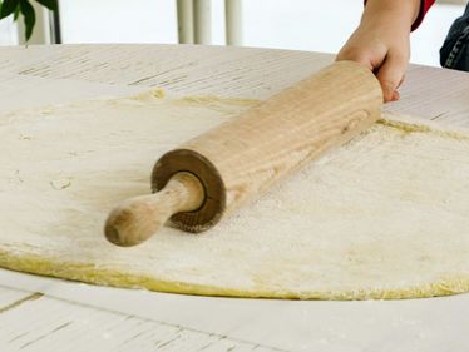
grip width for the wooden rolling pin at (251, 152) ... 6 centimeters
